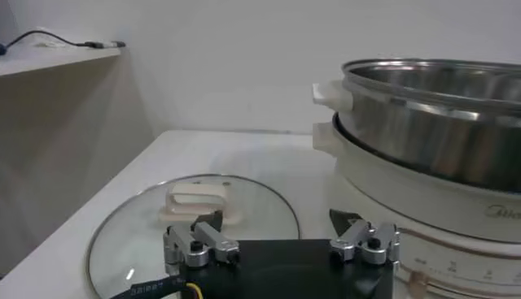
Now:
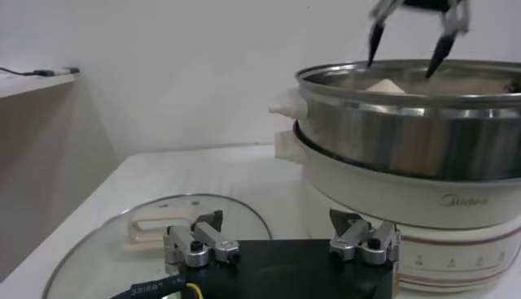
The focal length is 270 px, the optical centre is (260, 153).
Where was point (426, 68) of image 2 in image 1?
[481, 71]
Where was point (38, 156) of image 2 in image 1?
[83, 124]
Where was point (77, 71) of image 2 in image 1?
[123, 45]
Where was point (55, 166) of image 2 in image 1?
[97, 135]
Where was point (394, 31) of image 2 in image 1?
[448, 25]
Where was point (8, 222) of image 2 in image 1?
[54, 181]
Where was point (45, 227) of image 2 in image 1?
[85, 190]
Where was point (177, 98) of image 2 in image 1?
[215, 80]
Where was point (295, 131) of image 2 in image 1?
[334, 123]
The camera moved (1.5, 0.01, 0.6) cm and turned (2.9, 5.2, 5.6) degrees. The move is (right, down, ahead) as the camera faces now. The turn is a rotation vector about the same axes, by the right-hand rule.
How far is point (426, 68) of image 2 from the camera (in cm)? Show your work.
In image 1: (481, 71)
Lens distortion: small
Corrected for the turn = (481, 71) rotated by (-2.9, -5.2, -5.6) degrees = (433, 72)
Parallax in x = 433 - 426 = 7 px, too small to triangulate
Depth ~ 42.8 cm
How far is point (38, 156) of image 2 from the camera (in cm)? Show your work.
In image 1: (83, 124)
Lens distortion: small
Corrected for the turn = (83, 124) rotated by (-2.9, -5.2, -5.6) degrees = (45, 156)
Parallax in x = 45 - 38 = 7 px, too small to triangulate
Depth ~ 71.5 cm
